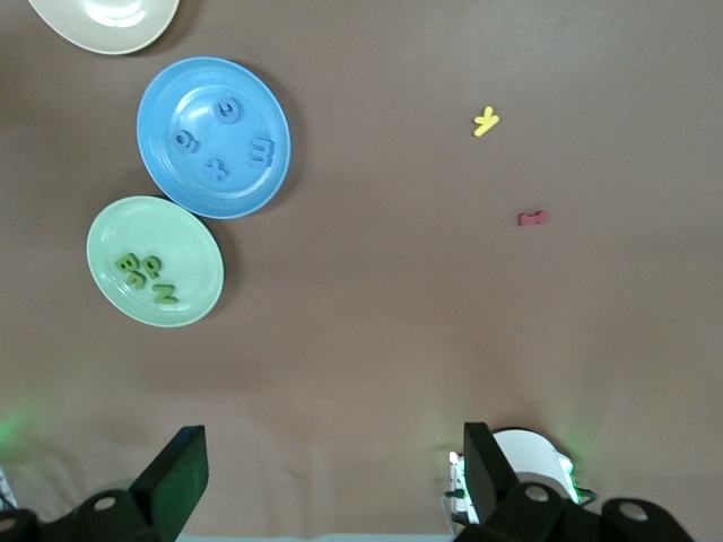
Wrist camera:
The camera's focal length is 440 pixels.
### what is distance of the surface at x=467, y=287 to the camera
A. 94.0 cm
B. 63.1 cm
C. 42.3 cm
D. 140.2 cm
B.

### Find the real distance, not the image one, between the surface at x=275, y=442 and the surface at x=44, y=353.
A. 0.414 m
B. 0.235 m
A.

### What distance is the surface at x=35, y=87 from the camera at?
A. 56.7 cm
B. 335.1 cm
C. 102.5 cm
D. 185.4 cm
A.

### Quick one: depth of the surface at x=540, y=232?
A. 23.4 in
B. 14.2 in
A.

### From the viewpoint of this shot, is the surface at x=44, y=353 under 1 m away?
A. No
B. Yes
B.

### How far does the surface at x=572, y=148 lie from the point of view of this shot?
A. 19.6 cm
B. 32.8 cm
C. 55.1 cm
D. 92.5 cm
C.

